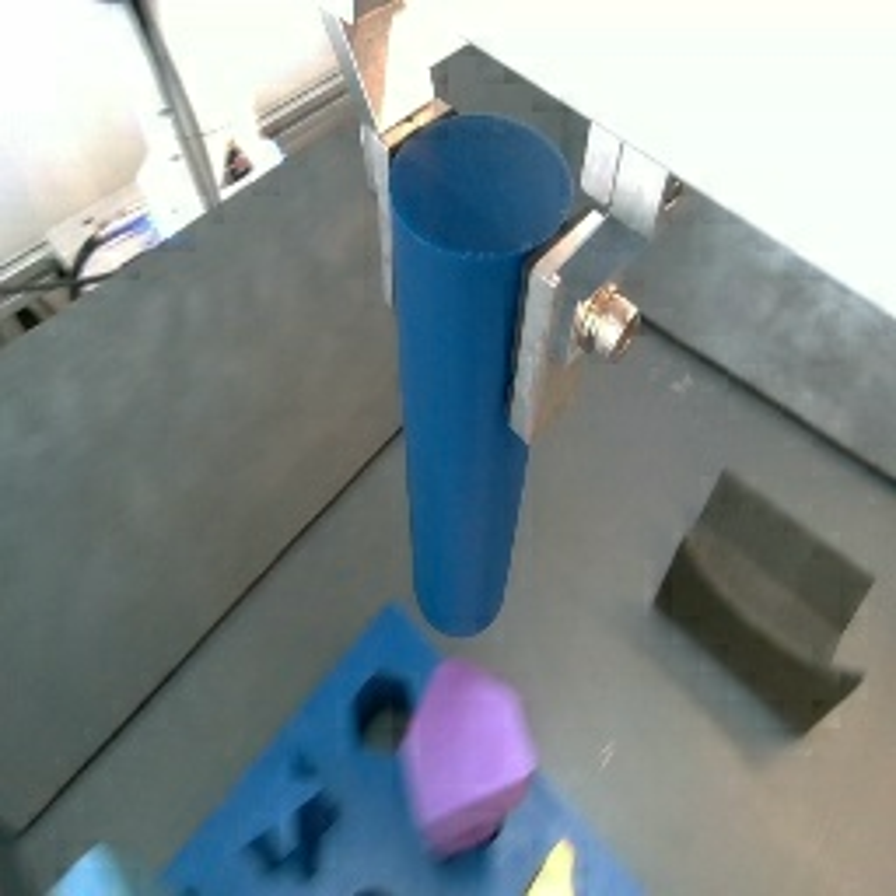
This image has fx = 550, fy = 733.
the purple post est. width ... 5.5 centimeters
lens-to-purple post distance ... 24.2 centimeters
